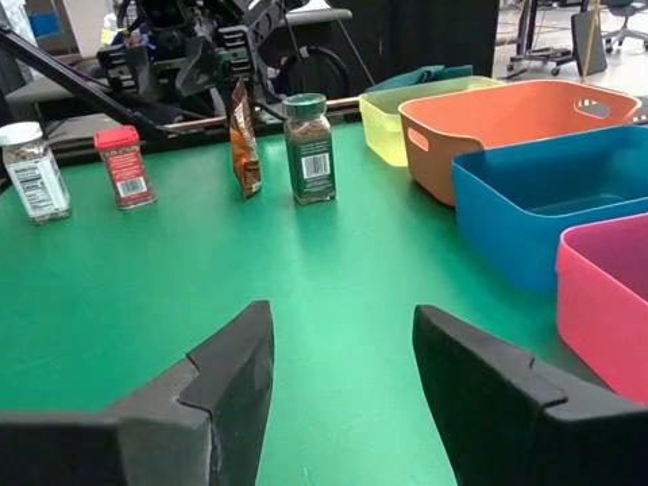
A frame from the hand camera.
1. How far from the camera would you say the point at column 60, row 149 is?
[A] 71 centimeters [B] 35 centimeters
[A] 71 centimeters
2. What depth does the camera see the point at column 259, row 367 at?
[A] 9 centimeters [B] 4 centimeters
[A] 9 centimeters
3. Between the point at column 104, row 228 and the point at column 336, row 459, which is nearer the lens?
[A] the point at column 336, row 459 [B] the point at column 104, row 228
[A] the point at column 336, row 459
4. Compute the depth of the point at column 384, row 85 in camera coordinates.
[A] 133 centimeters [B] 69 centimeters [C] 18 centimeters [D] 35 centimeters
[B] 69 centimeters
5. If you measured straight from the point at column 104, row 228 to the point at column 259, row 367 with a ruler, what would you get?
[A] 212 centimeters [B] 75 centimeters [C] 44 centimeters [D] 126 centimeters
[C] 44 centimeters
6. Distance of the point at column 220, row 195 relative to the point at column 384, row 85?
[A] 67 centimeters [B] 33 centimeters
[B] 33 centimeters
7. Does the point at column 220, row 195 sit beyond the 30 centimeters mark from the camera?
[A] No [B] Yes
[B] Yes
